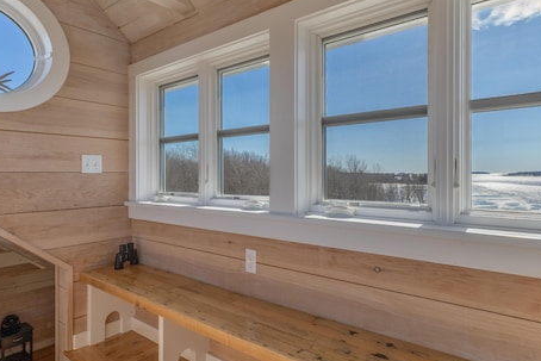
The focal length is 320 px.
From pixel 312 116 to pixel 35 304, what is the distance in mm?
3365

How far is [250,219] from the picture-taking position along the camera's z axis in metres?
1.67

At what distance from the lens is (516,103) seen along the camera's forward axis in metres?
1.06

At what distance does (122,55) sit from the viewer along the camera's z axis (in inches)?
96.4

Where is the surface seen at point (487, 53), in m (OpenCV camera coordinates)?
(0.80, -0.47, 1.12)

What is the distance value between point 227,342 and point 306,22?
1455 millimetres

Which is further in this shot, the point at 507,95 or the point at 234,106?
the point at 234,106

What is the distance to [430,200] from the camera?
1239 mm

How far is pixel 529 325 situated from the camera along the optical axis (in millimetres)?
992

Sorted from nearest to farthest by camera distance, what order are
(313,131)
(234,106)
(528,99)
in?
(528,99) < (313,131) < (234,106)

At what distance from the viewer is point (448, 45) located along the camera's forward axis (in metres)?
1.14

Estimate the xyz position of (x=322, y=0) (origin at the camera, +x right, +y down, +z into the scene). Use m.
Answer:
(0.23, -0.79, 1.37)

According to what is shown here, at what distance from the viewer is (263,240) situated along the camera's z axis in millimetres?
1658

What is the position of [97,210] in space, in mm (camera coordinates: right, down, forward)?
(-1205, 202, 2355)

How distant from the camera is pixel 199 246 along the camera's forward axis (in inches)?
79.1

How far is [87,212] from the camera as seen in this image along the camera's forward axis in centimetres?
231

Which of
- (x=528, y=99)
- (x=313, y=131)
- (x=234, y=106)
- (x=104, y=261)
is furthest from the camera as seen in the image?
(x=104, y=261)

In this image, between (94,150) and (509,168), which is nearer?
(509,168)

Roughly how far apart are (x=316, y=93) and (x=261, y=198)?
66cm

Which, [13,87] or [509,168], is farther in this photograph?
[13,87]

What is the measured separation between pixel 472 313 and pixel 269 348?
73cm

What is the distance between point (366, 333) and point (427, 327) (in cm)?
24

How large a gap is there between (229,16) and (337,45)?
67cm
